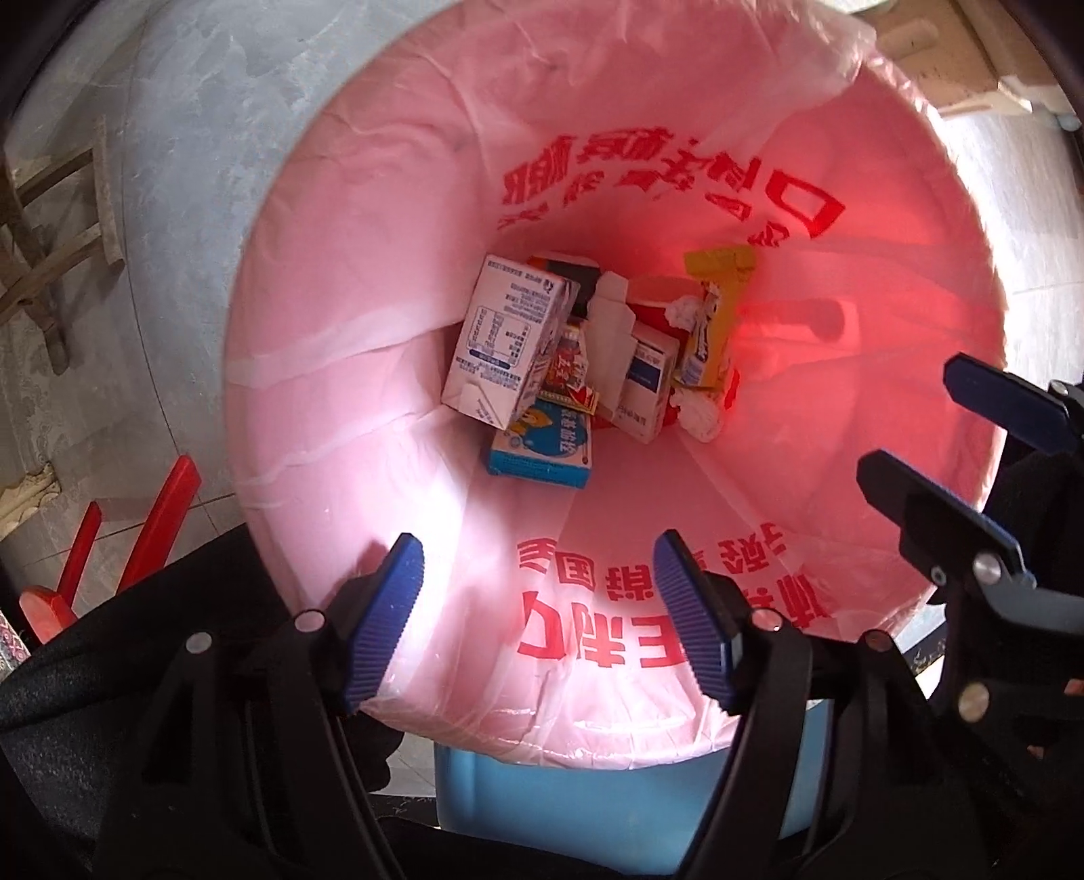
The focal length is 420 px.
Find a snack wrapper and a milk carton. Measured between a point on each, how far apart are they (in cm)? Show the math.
Snack wrapper: at (709, 319), depth ≈ 21.7 cm
Milk carton: at (505, 353), depth ≈ 20.6 cm
Gap across the image ≈ 11.5 cm
Depth gap = 21.7 - 20.6 = 1.1 cm
Distance = √(gap across the image² + depth gap²) = √(11.5² + 1.1²) = 11.6 cm
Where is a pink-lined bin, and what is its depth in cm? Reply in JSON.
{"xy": [380, 285], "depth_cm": 10.3}
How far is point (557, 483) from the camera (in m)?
0.255
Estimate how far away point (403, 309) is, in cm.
12.5
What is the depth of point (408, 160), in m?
0.074
